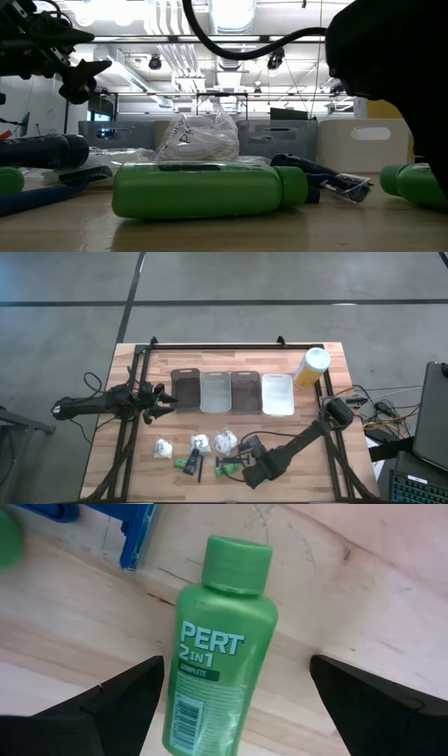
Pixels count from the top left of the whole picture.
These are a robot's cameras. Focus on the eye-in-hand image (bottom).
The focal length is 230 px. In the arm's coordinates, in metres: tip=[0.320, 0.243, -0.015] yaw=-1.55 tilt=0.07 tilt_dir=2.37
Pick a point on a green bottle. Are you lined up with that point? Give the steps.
Green bottle: at (212, 655)
Where the gripper would land: (245, 668)
Offset right in the image ~ -0.013 m
Offset up in the image ~ 0.021 m
Image right, in the arm's axes = (cos(yaw), sin(yaw)) = (cos(-1.55), sin(-1.55)) = (0.021, -1.000)
Image up, in the arm's axes = (-sin(yaw), cos(yaw)) = (1.000, 0.021)
Move = offset right * image right + offset up * image up = -0.013 * (0.021, -1.000) + 0.021 * (1.000, 0.021) = (0.021, 0.013) m
Goal = tip + move = (0.320, 0.243) + (0.021, 0.013) = (0.341, 0.256) m
Length of the move = sqrt(0.021**2 + 0.013**2) = 0.025 m
Lined up (within 0.02 m)? 0.025 >= 0.02, so no
